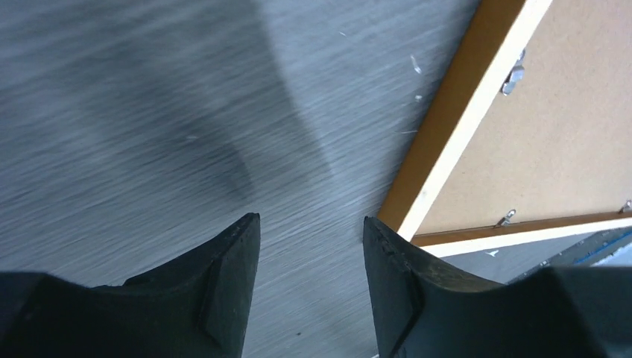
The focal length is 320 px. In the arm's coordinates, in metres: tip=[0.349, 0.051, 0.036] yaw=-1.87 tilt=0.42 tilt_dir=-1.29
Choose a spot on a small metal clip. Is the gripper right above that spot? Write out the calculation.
Small metal clip: pixel (626, 209)
Where the gripper would land: (297, 194)
Offset right in the picture ≈ 0.376 m
Offset up in the picture ≈ -0.131 m
Picture right, in the arm's axes = (cos(yaw), sin(yaw)) = (cos(-1.87), sin(-1.87)) = (-0.295, -0.956)
Picture up, in the arm's axes = (-sin(yaw), cos(yaw)) = (0.956, -0.295)
Move = offset right × picture right + offset up × picture up = 0.376 × (-0.295, -0.956) + (-0.131) × (0.956, -0.295) = (-0.236, -0.321) m
Target = tip + move = (0.349, 0.051) + (-0.236, -0.321) = (0.113, -0.270) m
Distance to move = √((-0.236)² + (-0.321)²) = 0.398 m
Lined up (within 0.02 m)? 0.398 ≥ 0.02, so no
